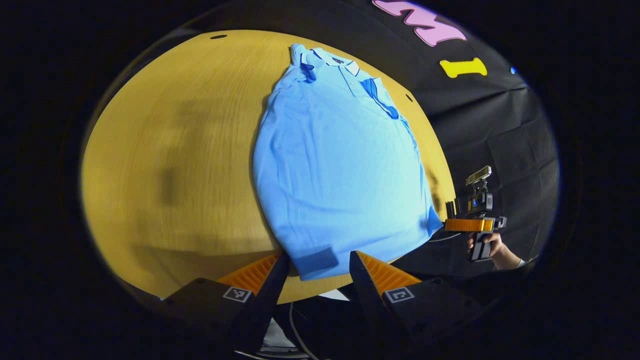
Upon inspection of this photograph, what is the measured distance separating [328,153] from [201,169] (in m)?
0.149

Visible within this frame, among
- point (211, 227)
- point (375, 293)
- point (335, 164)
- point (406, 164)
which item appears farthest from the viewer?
point (406, 164)

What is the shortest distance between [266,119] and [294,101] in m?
0.062

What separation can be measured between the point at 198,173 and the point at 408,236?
0.340 meters

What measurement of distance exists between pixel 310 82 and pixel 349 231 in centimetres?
27.6

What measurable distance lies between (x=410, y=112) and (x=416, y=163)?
0.316 meters

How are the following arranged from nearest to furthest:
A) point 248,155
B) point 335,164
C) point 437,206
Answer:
point 248,155 → point 335,164 → point 437,206

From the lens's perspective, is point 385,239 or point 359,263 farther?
point 385,239

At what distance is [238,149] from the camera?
144 mm

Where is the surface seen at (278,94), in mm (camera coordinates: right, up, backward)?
(-56, 137, -179)

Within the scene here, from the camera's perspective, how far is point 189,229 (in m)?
0.101

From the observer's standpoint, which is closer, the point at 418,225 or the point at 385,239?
the point at 385,239

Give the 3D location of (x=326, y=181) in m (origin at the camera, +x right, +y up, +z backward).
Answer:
(0.008, 0.003, -0.187)

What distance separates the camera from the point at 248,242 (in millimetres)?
128

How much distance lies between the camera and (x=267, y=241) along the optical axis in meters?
0.138

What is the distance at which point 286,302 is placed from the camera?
129 mm

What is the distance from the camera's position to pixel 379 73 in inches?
19.24

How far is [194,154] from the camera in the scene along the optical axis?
0.118m

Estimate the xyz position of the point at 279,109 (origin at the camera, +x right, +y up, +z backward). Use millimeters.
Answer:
(-50, 105, -175)

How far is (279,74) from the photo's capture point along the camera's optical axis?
203 millimetres

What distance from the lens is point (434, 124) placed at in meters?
0.672

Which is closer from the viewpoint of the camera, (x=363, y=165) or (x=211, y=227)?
(x=211, y=227)

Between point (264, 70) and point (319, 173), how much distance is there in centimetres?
22.0
